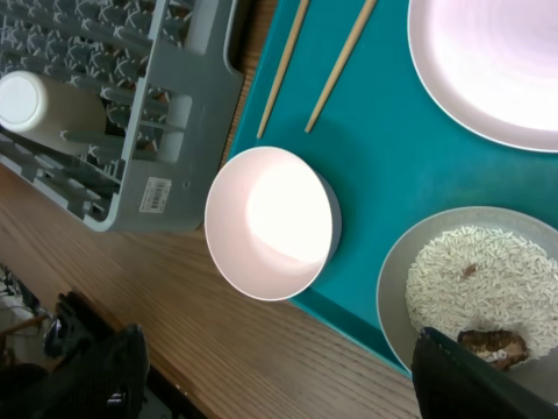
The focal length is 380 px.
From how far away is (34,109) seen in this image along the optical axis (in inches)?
14.20

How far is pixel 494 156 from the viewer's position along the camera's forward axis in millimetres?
253

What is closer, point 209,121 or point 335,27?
point 335,27

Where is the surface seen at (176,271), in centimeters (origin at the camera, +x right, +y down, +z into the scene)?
(-11.3, 6.9, 41.6)

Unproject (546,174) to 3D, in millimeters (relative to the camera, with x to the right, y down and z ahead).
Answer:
(170, -23, 238)

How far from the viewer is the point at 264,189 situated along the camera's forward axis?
338 millimetres

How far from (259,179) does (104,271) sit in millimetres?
279

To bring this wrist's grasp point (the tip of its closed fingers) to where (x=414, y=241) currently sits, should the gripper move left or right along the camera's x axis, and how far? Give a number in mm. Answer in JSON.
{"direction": "right", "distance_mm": 93}

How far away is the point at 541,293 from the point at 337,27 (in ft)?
0.806

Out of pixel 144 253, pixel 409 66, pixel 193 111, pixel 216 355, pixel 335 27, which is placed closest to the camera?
pixel 409 66

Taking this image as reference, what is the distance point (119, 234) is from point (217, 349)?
0.635 ft

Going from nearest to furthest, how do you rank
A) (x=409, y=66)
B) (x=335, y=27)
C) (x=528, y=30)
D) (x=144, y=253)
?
(x=528, y=30) < (x=409, y=66) < (x=335, y=27) < (x=144, y=253)

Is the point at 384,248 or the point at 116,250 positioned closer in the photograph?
the point at 384,248

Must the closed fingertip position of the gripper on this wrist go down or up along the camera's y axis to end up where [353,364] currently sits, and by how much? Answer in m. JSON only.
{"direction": "down", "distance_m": 0.093}

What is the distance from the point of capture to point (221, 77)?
1.132 feet

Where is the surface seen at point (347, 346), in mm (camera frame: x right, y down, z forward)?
(56, 113, 312)

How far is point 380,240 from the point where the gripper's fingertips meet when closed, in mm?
216

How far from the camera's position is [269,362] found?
35.3 cm

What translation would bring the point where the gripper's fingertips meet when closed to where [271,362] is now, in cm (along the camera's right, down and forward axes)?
(-0.6, 10.8, 25.6)

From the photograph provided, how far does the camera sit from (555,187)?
23.6cm

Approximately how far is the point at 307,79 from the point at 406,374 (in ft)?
0.807

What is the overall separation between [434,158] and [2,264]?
69.0 centimetres

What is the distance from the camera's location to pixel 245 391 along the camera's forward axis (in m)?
0.368

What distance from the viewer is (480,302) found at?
24.3cm

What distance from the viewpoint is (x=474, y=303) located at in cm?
24.5

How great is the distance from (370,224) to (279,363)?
15.6 cm

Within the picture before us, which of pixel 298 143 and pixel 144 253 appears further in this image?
pixel 144 253
